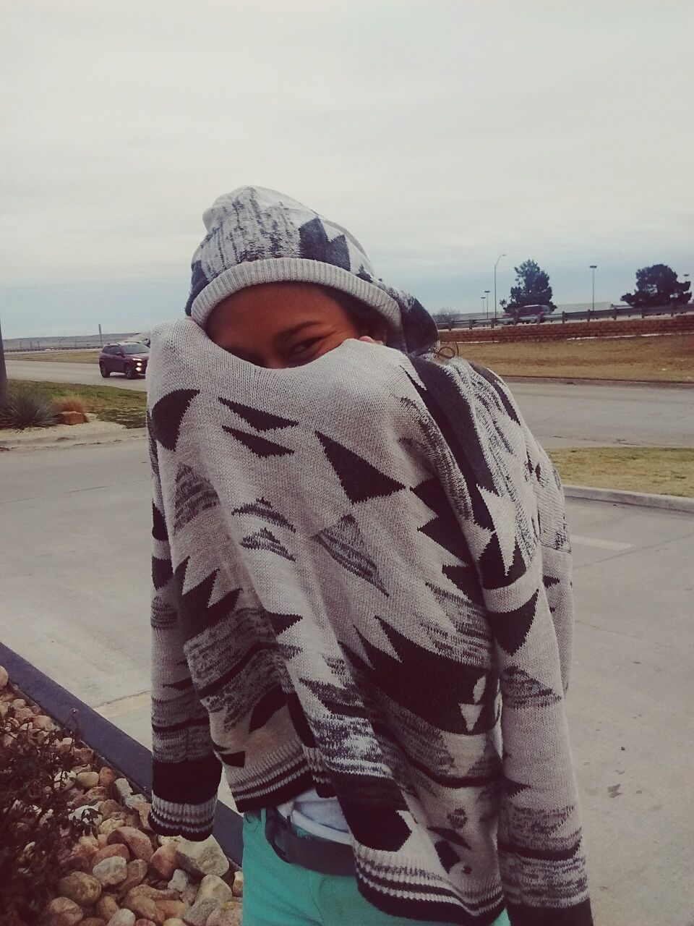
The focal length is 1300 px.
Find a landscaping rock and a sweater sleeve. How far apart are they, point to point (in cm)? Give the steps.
Landscaping rock: pixel (202, 856), depth: about 250.6 cm
Sweater sleeve: pixel (175, 703), depth: about 168.5 cm
Gap in the image plane: about 45.0 cm
Depth gap = 250.6 - 168.5 = 82.1 cm
Total distance = sqrt(gap in the image plane^2 + depth gap^2) = sqrt(45.0^2 + 82.1^2) = 93.6 cm
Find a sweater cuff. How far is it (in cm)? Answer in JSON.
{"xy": [182, 819], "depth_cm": 171.4}
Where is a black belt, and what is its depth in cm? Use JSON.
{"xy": [306, 847], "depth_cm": 150.5}
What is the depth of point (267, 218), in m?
1.535
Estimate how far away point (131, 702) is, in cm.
334.1
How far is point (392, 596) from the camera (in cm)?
141.9
